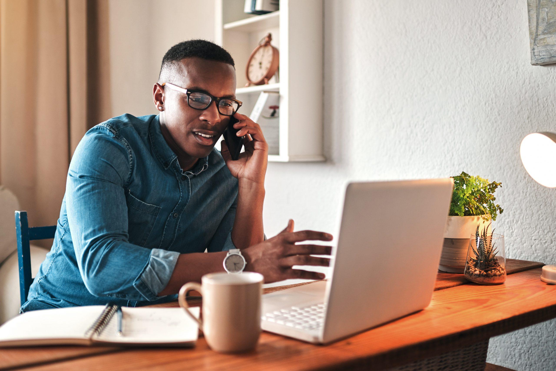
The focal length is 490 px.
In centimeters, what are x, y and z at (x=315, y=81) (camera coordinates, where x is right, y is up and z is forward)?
(15, 42, 201)

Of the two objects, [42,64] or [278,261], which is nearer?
[278,261]

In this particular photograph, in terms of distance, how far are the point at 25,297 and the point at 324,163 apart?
3.87 ft

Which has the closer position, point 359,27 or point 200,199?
point 200,199

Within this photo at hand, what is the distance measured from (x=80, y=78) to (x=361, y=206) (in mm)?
2397

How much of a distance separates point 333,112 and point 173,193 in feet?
3.01

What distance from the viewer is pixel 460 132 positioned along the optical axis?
1.60m

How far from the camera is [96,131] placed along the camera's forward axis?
118 cm

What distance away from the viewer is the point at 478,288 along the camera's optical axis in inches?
42.1

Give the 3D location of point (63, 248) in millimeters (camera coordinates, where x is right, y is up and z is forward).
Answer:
(-554, -163, 1272)

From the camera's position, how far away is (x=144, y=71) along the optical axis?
293cm

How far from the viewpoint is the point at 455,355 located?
1.03m

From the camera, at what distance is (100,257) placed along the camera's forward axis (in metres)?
0.92

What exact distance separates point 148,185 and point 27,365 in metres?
0.68

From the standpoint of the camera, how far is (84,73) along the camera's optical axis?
2674 millimetres

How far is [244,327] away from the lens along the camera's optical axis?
25.3 inches

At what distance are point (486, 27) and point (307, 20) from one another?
71 centimetres

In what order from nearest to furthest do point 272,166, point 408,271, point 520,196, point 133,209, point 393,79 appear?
point 408,271, point 133,209, point 520,196, point 393,79, point 272,166

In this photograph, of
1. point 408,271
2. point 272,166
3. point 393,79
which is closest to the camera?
point 408,271

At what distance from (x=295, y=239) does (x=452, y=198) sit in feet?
1.89

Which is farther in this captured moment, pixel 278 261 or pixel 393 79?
pixel 393 79

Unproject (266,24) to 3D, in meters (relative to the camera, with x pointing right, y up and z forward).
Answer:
(-0.05, 0.72, 2.21)

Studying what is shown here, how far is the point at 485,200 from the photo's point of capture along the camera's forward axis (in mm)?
1289
